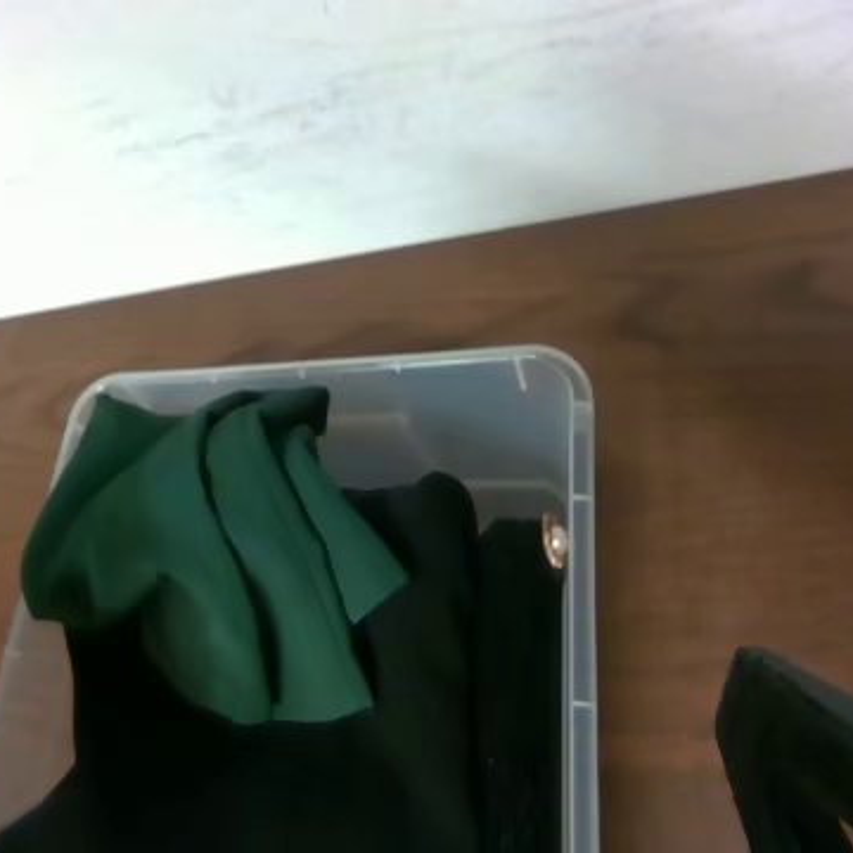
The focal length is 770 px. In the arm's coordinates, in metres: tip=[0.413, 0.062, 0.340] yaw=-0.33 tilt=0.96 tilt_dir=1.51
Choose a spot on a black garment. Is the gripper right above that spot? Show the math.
Black garment: pixel (517, 626)
Where the gripper would land: (562, 788)
Offset right in the image ≈ -0.011 m
Offset up in the image ≈ 0.061 m
Image right, in the arm's axes = (cos(yaw), sin(yaw)) = (cos(-0.33), sin(-0.33)) = (0.946, -0.324)
Image up, in the arm's axes = (-sin(yaw), cos(yaw)) = (0.324, 0.946)
Move = offset right × image right + offset up × image up = -0.011 × (0.946, -0.324) + 0.061 × (0.324, 0.946) = (0.009, 0.061) m
Goal = tip + move = (0.413, 0.062) + (0.009, 0.061) = (0.422, 0.123) m
Distance to move = √(0.009² + 0.061²) = 0.062 m
Lined up (within 0.02 m)? 0.062 ≥ 0.02, so no
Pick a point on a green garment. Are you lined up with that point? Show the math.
Green garment: pixel (200, 531)
Where the gripper would land: (562, 788)
Offset right in the image ≈ -0.133 m
Offset up in the image ≈ 0.098 m
Image right, in the arm's axes = (cos(yaw), sin(yaw)) = (cos(-0.33), sin(-0.33)) = (0.946, -0.324)
Image up, in the arm's axes = (-sin(yaw), cos(yaw)) = (0.324, 0.946)
Move = offset right × image right + offset up × image up = -0.133 × (0.946, -0.324) + 0.098 × (0.324, 0.946) = (-0.094, 0.136) m
Goal = tip + move = (0.413, 0.062) + (-0.094, 0.136) = (0.319, 0.198) m
Distance to move = √((-0.094)² + 0.136²) = 0.165 m
Lined up (within 0.02 m)? 0.165 ≥ 0.02, so no
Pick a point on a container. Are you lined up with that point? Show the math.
Container: pixel (475, 413)
Where the gripper would land: (562, 788)
Offset right in the image ≈ -0.026 m
Offset up in the image ≈ 0.176 m
Image right, in the arm's axes = (cos(yaw), sin(yaw)) = (cos(-0.33), sin(-0.33)) = (0.946, -0.324)
Image up, in the arm's axes = (-sin(yaw), cos(yaw)) = (0.324, 0.946)
Move = offset right × image right + offset up × image up = -0.026 × (0.946, -0.324) + 0.176 × (0.324, 0.946) = (0.032, 0.175) m
Goal = tip + move = (0.413, 0.062) + (0.032, 0.175) = (0.445, 0.237) m
Distance to move = √(0.032² + 0.175²) = 0.178 m
Lined up (within 0.02 m)? 0.178 ≥ 0.02, so no
